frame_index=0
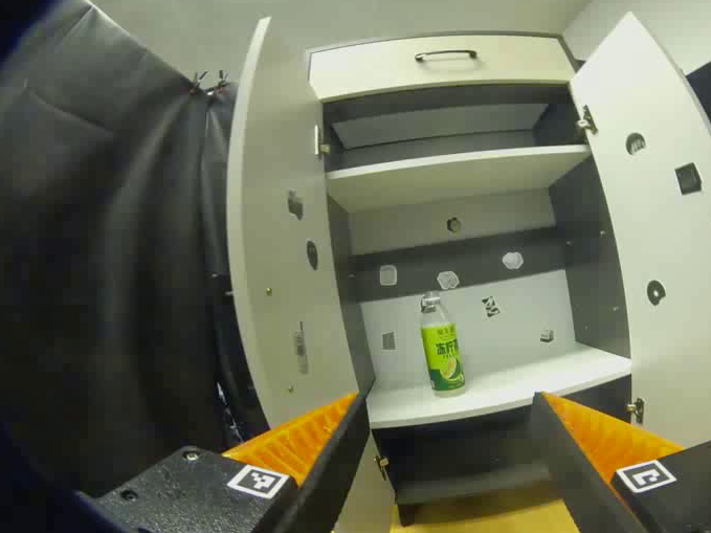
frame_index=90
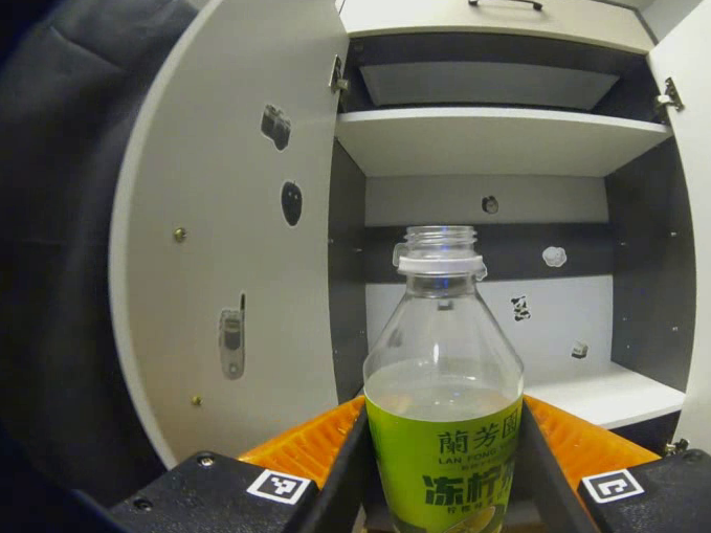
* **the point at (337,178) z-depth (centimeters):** 44.1
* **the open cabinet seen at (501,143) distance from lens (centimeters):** 41.4
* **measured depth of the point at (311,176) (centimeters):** 31.5
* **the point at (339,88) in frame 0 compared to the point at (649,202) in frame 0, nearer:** point at (649,202) in frame 0
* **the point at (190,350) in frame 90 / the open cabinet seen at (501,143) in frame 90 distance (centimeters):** 46.0
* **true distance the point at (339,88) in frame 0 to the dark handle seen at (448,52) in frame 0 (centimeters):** 20.4
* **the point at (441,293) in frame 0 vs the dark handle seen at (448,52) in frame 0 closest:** dark handle seen at (448,52) in frame 0
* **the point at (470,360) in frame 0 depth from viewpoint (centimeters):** 67.4
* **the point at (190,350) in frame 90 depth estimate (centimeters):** 15.5
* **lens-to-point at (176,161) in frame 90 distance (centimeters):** 14.4
